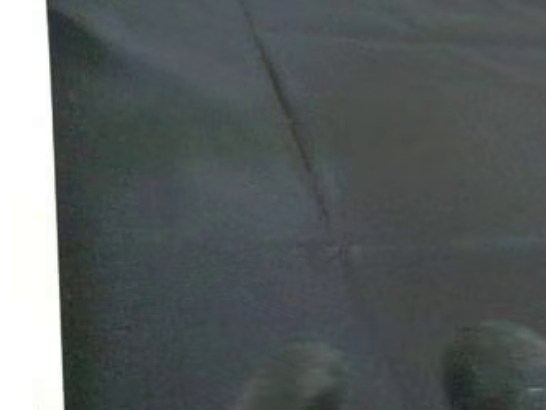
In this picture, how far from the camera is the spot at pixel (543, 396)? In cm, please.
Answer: 7.0 centimetres.
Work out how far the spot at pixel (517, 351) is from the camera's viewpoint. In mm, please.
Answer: 79 millimetres.
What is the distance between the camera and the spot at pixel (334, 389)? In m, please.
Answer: 0.081 metres.
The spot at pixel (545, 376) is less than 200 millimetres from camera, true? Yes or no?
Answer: Yes.
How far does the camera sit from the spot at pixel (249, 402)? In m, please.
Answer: 0.079 metres.
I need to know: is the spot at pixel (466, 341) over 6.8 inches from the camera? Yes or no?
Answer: No.
